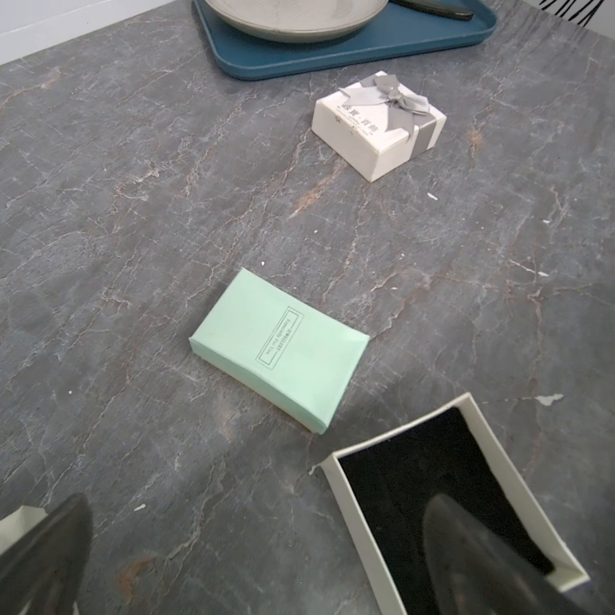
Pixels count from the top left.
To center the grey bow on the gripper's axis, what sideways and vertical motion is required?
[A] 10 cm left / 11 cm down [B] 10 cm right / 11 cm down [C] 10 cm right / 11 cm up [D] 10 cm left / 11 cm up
[C] 10 cm right / 11 cm up
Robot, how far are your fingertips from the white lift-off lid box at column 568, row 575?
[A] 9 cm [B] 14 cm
[B] 14 cm
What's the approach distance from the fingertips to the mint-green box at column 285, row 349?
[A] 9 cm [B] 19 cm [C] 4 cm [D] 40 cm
[A] 9 cm
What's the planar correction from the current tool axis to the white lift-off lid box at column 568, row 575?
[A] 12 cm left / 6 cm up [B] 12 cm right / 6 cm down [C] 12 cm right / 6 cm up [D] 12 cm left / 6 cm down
[B] 12 cm right / 6 cm down
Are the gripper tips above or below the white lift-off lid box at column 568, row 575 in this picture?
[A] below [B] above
[B] above
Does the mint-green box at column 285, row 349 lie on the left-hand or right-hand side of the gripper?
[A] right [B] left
[A] right
